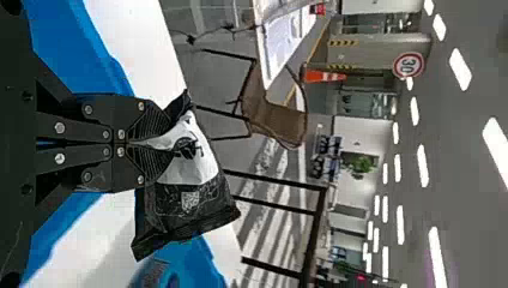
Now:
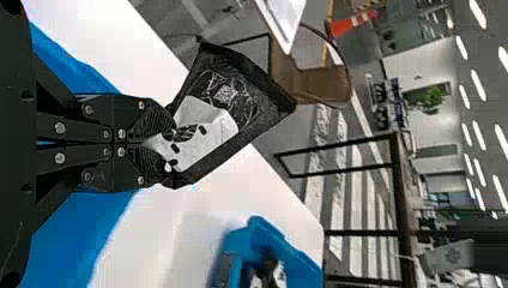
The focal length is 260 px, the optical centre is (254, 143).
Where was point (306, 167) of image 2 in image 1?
[239, 190]
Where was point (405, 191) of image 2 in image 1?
[317, 240]
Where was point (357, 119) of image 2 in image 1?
[297, 161]
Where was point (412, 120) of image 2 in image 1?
[341, 178]
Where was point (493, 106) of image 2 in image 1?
[402, 188]
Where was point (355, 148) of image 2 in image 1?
[286, 187]
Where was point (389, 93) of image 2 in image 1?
[331, 148]
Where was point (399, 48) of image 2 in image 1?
[351, 113]
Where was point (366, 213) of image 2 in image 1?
[275, 248]
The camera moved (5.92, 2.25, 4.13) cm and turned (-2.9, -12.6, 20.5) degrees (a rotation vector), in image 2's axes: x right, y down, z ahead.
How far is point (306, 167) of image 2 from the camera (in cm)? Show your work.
Same point in image 1: (239, 190)
Lens distortion: small
Corrected for the turn = (239, 190) rotated by (2.9, 12.6, -20.5) degrees = (311, 170)
Disparity in x = 311 − 306 = 5 px, too small to triangulate
Depth by eye ≈ 274.8 cm
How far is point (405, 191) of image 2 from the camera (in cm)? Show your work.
Same point in image 1: (317, 240)
Lens distortion: small
Corrected for the turn = (317, 240) rotated by (2.9, 12.6, -20.5) degrees = (411, 193)
Disparity in x = 411 − 405 = 6 px, too small to triangulate
Depth by eye ≈ 141.3 cm
